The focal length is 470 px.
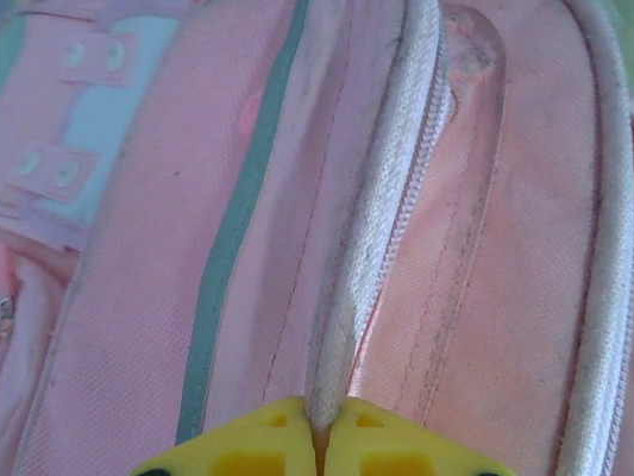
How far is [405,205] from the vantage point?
0.099 meters

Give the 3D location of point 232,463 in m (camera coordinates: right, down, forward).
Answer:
(-0.013, 0.034, 0.070)

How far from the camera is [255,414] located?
0.081m

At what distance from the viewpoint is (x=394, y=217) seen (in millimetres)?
96

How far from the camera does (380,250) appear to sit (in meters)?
0.092

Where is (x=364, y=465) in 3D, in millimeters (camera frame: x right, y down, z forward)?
(7, 34, 68)

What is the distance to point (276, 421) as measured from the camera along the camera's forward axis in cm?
7.9

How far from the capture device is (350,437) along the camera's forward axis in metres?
0.073

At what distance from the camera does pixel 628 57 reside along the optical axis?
0.236 metres

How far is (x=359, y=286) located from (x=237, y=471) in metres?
0.038

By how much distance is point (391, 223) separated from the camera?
0.095 metres

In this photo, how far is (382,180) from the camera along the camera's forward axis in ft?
0.314

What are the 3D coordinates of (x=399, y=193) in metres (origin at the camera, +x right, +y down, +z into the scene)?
(0.017, -0.009, 0.098)
